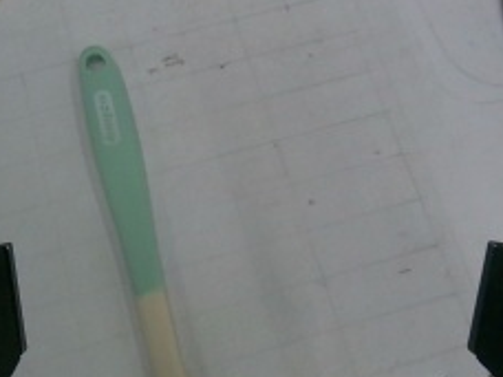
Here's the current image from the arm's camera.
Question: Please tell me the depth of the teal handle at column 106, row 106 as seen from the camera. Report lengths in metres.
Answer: It's about 0.199 m away.

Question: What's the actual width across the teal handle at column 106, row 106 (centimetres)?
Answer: 1.7 cm or so.

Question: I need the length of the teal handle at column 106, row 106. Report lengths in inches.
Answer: around 4.2 in

